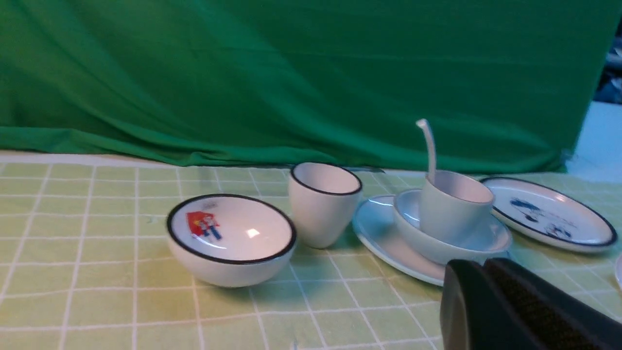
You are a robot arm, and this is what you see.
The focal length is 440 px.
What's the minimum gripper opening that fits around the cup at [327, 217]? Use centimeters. Around 6.5 cm
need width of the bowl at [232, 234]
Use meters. Around 0.105 m
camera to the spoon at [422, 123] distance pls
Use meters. Around 0.461 m
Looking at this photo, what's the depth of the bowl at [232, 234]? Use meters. Around 0.431 m
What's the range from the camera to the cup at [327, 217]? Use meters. Around 0.436 m
